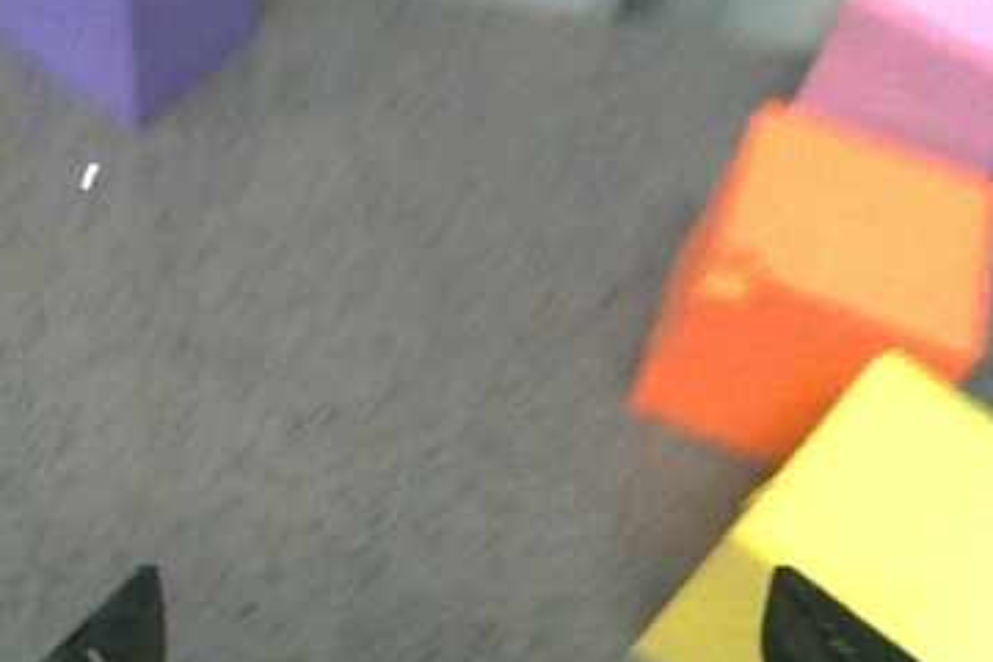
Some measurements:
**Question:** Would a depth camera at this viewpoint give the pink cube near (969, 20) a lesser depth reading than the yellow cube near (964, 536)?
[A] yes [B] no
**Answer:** B

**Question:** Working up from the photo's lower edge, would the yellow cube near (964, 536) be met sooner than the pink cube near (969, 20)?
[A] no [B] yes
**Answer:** B

